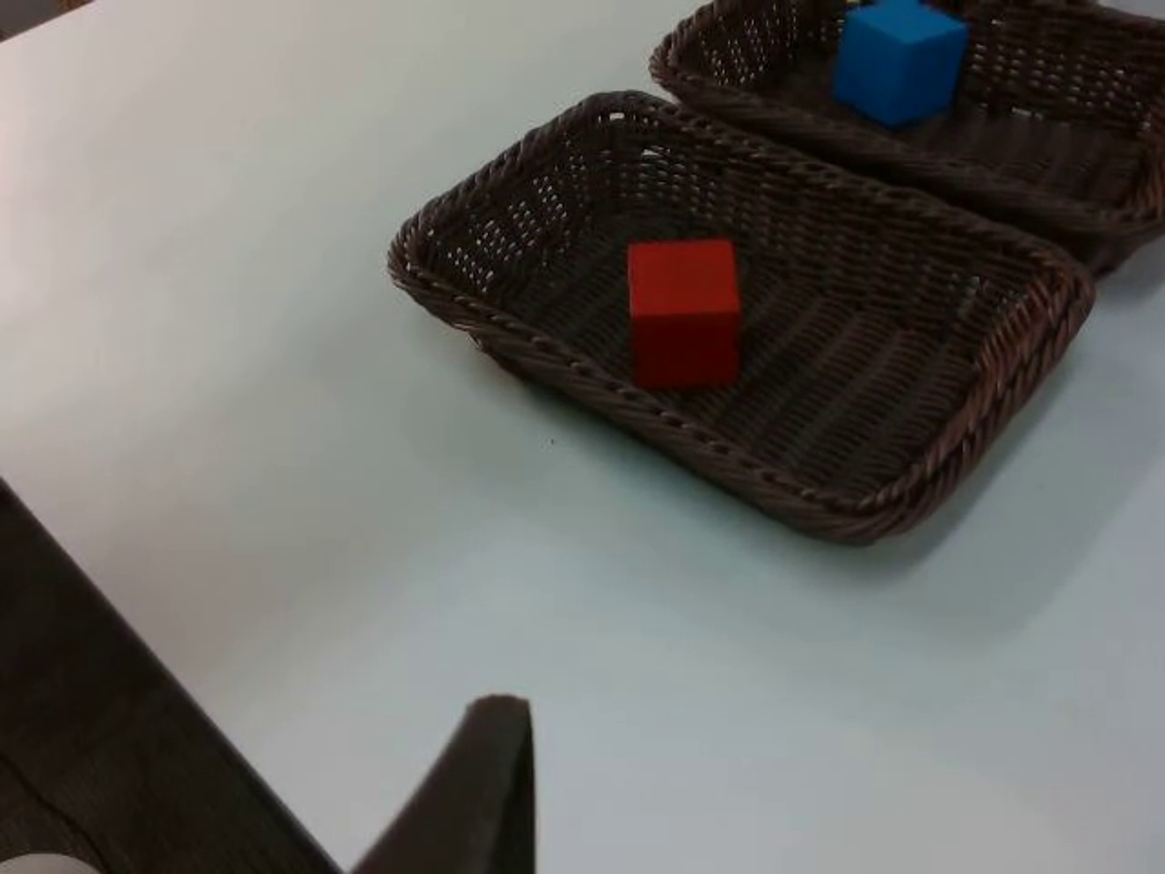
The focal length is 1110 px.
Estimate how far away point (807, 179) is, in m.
0.555
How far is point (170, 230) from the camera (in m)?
0.666
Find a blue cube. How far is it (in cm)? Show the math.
Location: (900, 53)
Edges: (840, 49), (957, 78)
Span in the image = sqrt((957 - 840)**2 + (78 - 49)**2) = 121 px
Actual span ~ 6.8 cm
Depth = focal length * actual span / span in the image = 1110 * 6.8 / 121 = 62.4 cm
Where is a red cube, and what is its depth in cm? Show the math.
Location: (685, 295)
Edges: (681, 242), (689, 386)
Span in the image = sqrt((689 - 681)**2 + (386 - 242)**2) = 144 px
Actual span ~ 6.7 cm
Depth = focal length * actual span / span in the image = 1110 * 6.7 / 144 = 51.6 cm
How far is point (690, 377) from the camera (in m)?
0.525
